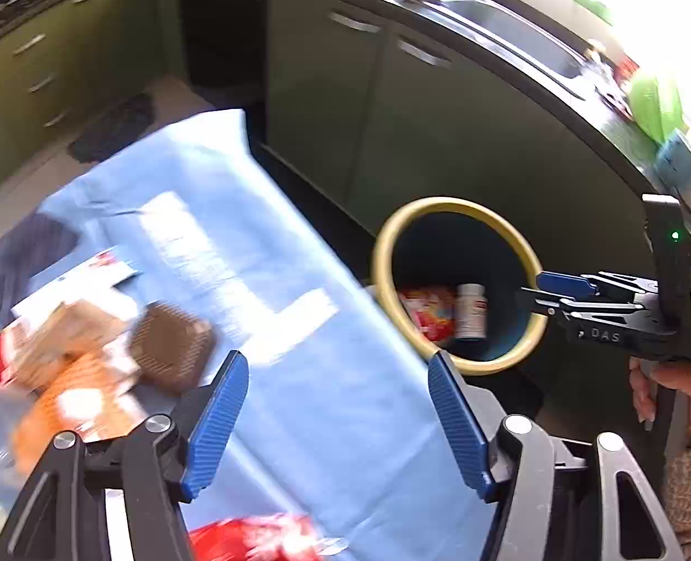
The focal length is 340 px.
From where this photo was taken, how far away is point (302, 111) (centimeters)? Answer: Around 92.1 cm
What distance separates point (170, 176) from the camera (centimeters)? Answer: Around 30.6 cm
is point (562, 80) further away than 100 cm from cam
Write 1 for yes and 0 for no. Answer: 0
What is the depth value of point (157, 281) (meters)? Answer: Around 0.268 m
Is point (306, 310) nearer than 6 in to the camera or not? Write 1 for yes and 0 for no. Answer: 0
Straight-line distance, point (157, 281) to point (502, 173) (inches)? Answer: Around 24.9 in
